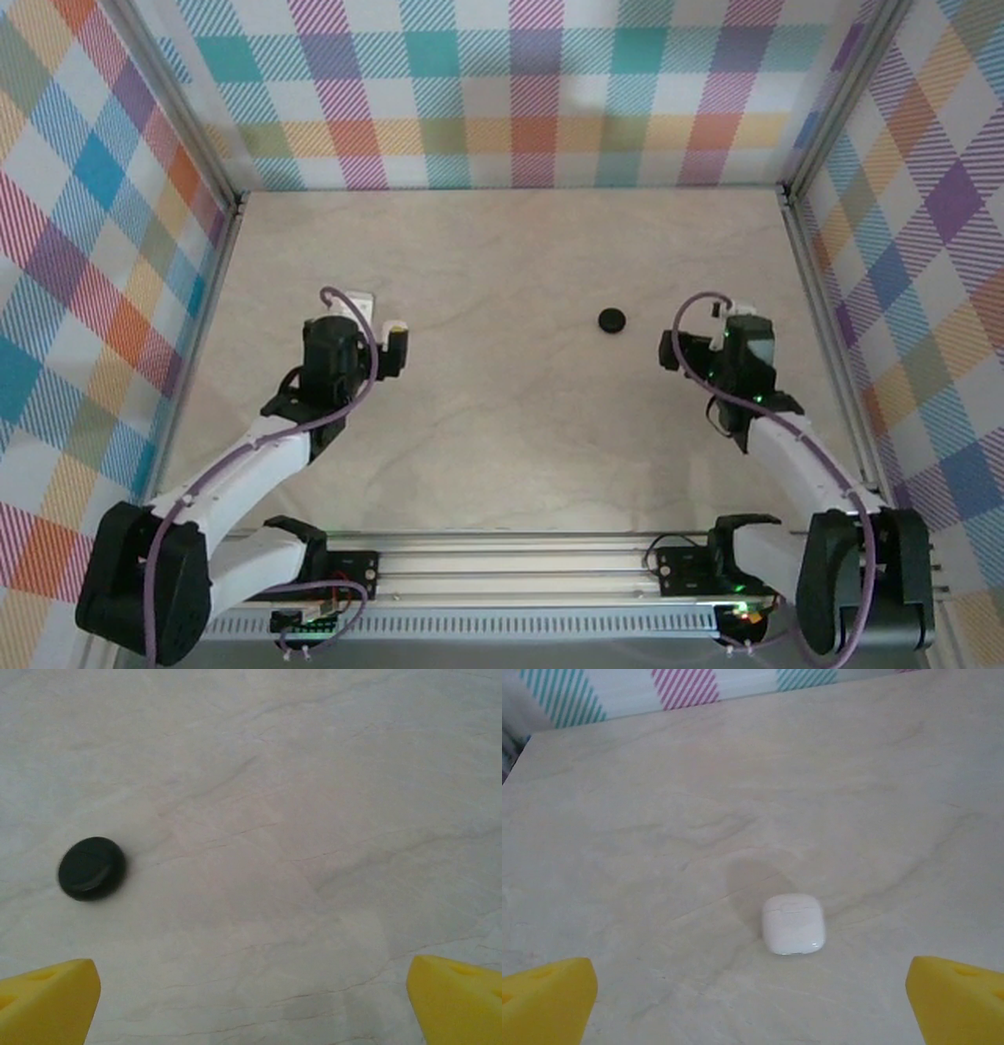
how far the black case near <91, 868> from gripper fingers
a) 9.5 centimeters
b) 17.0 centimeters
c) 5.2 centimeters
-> b
